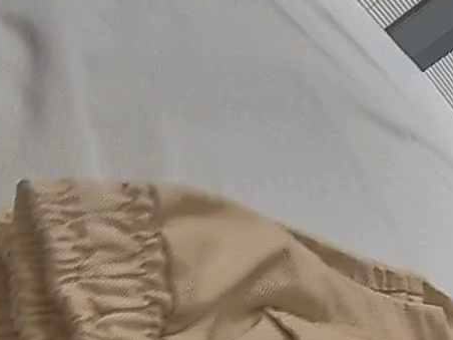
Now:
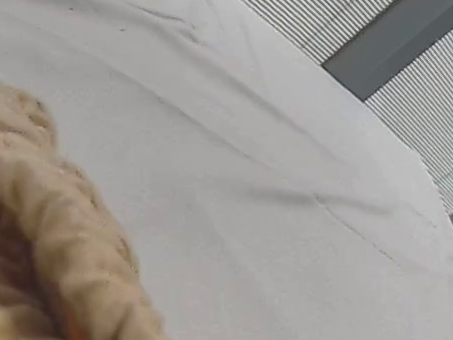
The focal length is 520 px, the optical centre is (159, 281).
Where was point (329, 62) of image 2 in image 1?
[387, 30]
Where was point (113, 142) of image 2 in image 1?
[241, 24]
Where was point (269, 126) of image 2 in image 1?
[360, 61]
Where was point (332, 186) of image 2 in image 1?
[417, 130]
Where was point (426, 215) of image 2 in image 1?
out of view
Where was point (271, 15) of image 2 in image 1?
out of view
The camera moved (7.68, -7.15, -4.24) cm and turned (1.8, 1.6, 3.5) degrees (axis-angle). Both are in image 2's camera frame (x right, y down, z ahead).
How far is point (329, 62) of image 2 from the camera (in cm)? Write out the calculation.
In image 1: (387, 30)
Lens distortion: too large to triangulate
Depth ≈ 135.3 cm
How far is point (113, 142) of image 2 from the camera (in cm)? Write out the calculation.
In image 1: (241, 24)
Lens distortion: too large to triangulate
Depth ≈ 41.4 cm
